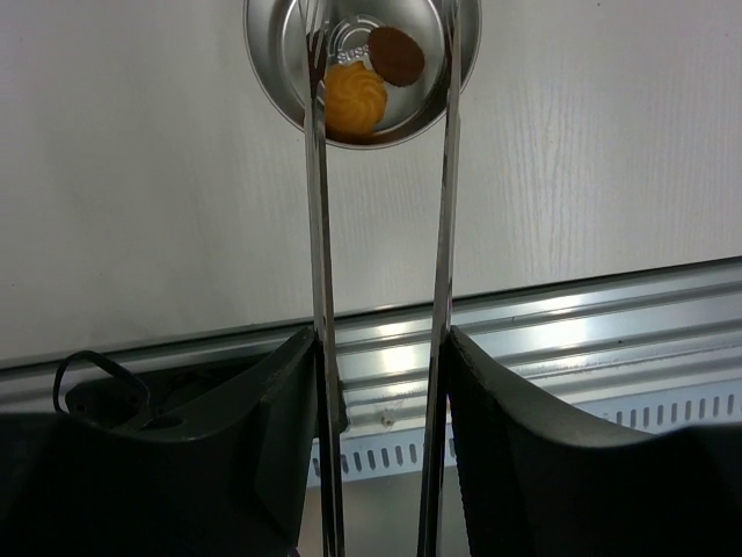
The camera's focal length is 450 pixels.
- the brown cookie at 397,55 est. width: 3.6 cm
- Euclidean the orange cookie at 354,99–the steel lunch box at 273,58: 5.6 cm
